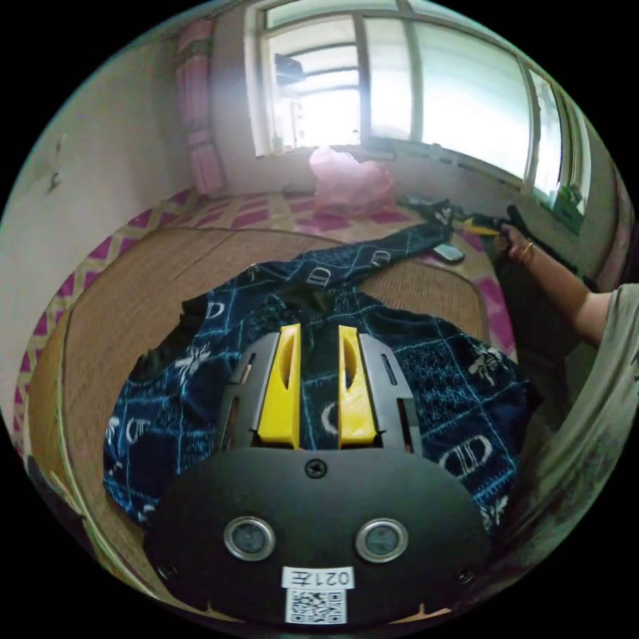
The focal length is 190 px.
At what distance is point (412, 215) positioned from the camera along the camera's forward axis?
707 mm

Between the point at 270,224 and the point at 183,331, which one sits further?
the point at 270,224

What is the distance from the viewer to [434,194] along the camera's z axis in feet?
2.651

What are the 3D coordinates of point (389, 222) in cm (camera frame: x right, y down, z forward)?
(25.2, -39.2, 64.0)

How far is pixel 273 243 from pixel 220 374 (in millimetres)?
445

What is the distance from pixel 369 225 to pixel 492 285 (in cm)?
44.7

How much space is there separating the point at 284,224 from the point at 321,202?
21.7 centimetres

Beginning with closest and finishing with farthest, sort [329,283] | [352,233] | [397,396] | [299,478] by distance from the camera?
[299,478] < [397,396] < [329,283] < [352,233]

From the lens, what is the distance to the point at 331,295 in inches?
14.16

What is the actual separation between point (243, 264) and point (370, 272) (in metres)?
0.339

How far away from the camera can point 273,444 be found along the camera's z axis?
0.061 meters

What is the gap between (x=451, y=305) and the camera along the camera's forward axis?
339 mm

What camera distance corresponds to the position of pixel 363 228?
1.958 ft

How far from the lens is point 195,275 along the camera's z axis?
1.547 feet

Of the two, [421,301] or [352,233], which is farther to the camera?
[352,233]

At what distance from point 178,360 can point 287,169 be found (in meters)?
1.522

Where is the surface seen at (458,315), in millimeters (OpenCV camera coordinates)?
(266, -17, 319)

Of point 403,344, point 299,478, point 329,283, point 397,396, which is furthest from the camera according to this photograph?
point 329,283

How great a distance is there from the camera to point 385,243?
497 mm

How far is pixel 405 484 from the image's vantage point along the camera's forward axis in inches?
1.58

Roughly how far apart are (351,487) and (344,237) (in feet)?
1.973

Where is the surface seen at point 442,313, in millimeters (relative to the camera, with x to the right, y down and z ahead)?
(231, -21, 325)

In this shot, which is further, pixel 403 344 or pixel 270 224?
pixel 270 224
